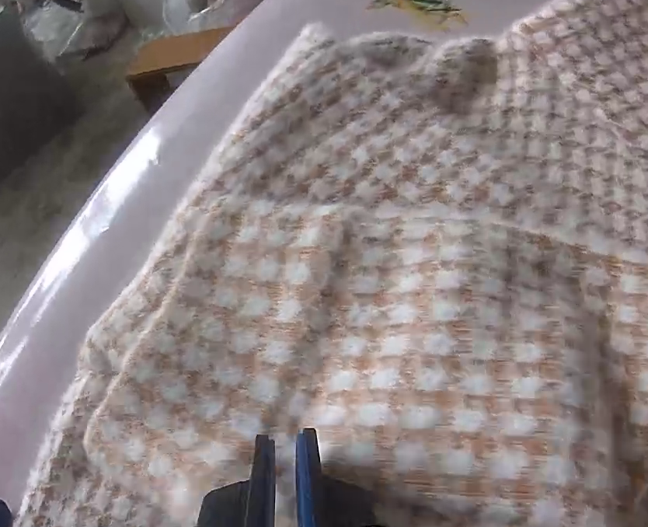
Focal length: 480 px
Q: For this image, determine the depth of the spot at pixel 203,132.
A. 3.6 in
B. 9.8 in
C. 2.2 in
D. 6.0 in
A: B.
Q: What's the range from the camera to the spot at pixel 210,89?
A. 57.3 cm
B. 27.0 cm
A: B.
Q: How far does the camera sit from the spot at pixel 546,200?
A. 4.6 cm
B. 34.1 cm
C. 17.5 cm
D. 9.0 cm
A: C.
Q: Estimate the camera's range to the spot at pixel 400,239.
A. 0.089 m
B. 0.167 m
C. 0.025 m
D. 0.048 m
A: B.
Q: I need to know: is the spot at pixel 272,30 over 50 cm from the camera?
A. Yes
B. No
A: B.
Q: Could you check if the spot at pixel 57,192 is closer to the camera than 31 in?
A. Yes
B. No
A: B.
